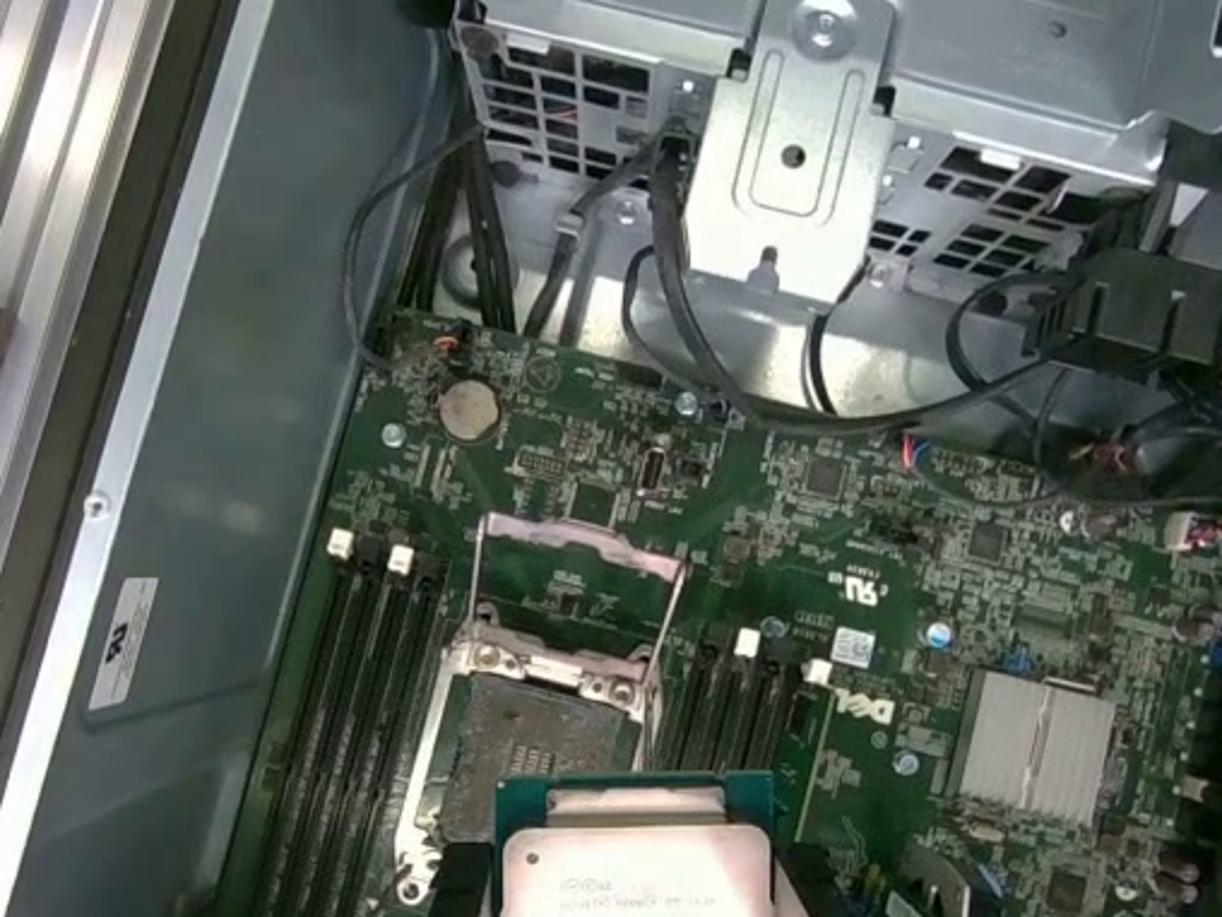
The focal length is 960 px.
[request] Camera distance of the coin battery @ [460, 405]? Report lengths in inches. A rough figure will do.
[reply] ~13 inches.
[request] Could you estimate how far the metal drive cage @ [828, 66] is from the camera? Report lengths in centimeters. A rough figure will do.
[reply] ~25 centimeters.
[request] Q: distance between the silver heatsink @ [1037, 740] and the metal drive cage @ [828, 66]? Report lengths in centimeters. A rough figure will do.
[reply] ~22 centimeters.
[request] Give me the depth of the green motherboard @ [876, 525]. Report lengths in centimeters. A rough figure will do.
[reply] ~32 centimeters.
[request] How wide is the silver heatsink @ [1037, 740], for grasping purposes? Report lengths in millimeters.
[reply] ~47 millimeters.
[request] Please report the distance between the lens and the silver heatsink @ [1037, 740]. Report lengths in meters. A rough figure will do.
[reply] ~0.31 meters.
